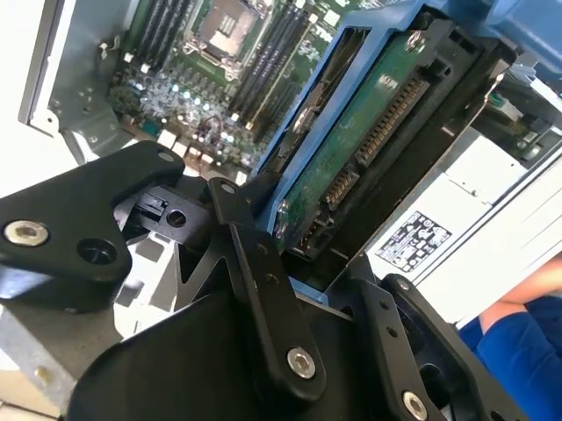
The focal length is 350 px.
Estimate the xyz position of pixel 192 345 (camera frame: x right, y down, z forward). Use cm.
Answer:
(-1.7, 2.6, 6.7)

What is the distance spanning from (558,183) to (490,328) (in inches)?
16.87

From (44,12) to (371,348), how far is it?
323 millimetres

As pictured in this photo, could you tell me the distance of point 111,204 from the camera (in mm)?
81

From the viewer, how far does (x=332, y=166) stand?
0.114m

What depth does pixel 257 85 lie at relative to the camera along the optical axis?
42.1cm

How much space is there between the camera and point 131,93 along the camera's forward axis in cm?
42.5

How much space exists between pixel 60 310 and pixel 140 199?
0.137 ft

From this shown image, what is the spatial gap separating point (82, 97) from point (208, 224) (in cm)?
33.6

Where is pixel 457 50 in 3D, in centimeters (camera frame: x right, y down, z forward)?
(4.6, -4.2, 9.0)

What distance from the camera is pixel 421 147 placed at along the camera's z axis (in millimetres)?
100

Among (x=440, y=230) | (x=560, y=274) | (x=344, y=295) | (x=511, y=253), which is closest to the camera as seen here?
(x=344, y=295)

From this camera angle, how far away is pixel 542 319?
81.8cm

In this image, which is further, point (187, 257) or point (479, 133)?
point (479, 133)

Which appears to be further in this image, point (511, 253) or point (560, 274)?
point (560, 274)

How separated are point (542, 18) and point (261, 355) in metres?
0.094

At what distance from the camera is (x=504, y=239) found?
1.843 feet

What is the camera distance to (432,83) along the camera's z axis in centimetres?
9.5

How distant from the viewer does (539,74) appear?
0.286 metres

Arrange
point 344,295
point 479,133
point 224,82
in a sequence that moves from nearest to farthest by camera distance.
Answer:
point 344,295 → point 479,133 → point 224,82

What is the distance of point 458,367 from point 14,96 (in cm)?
36.9

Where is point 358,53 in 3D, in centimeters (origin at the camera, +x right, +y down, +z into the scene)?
(2.9, -5.6, 12.5)

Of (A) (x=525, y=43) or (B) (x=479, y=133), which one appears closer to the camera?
(A) (x=525, y=43)
